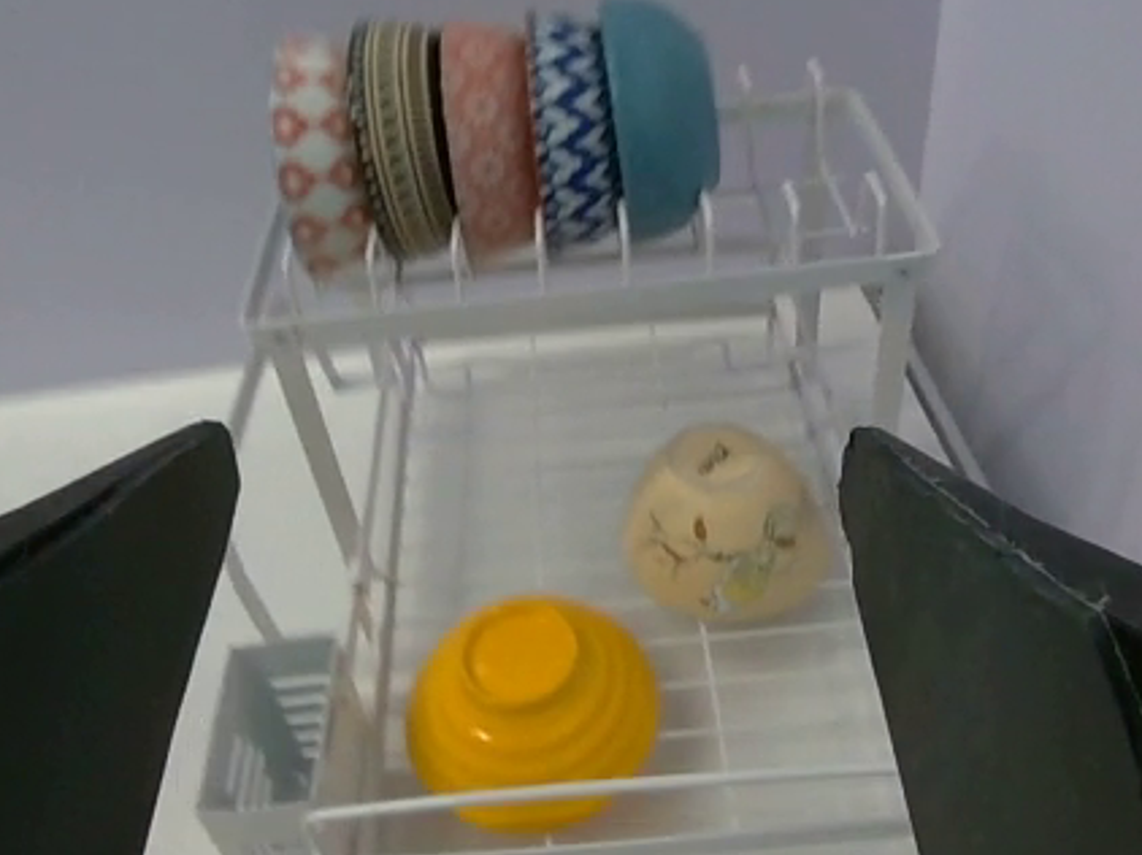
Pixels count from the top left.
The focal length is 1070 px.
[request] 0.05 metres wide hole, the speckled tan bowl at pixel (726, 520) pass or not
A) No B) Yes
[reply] A
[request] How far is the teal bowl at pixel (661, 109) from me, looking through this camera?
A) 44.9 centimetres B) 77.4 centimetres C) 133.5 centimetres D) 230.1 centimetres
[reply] A
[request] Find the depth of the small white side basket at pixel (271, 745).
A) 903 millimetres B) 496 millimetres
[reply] B
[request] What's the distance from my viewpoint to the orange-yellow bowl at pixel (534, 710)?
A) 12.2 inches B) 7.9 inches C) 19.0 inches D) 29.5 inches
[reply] C
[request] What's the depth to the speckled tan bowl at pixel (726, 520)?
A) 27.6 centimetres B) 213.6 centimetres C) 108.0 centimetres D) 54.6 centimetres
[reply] D
